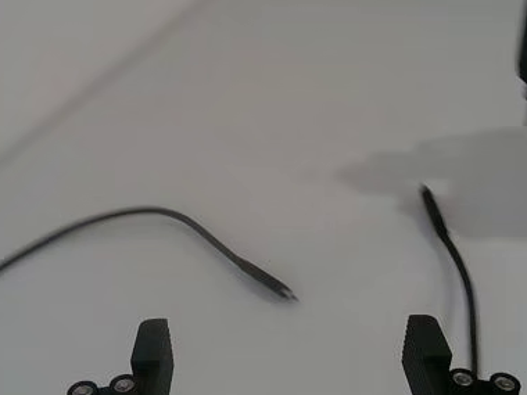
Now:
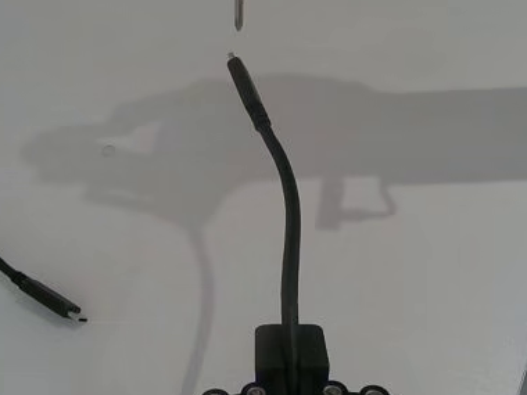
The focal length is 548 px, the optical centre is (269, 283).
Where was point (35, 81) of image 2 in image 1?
[247, 124]
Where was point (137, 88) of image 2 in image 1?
[330, 131]
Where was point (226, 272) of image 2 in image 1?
[413, 273]
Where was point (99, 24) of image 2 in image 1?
[296, 84]
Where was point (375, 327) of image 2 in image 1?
out of view
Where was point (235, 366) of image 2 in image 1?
hidden
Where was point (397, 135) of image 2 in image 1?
out of view
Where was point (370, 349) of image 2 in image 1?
out of view
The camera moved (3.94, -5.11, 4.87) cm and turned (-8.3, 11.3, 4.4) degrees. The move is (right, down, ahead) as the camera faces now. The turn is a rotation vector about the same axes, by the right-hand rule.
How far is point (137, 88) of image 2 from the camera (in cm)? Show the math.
Same point in image 1: (330, 131)
Lens distortion: small
Corrected for the turn = (330, 131) rotated by (8.3, -11.3, -4.4) degrees = (206, 41)
Shift in x = 206 − 137 = 69 px
Pixels from centre = 206 − 269 = -63 px
Depth = (focal length × move right − pixels from centre × move ahead) ÷ shift = (548 × 3.94 − (-63) × 4.87) ÷ 69 = (2159.12 − (-306.81)) ÷ 69 = 2465.93 ÷ 69 = 35.7 cm
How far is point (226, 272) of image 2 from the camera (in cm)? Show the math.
Same point in image 1: (413, 273)
Lens distortion: small
Corrected for the turn = (413, 273) rotated by (8.3, -11.3, -4.4) degrees = (299, 187)
Shift in y = 187 − 272 = -85 px
Pixels from centre = 187 − 283 = -96 px
Depth = (focal length × move down − pixels from centre × move ahead) ÷ shift = (548 × (-5.11) − (-96) × 4.87) ÷ (-85) = (-2800.28 − (-467.52)) ÷ (-85) = -2332.76 ÷ (-85) = 27.4 cm
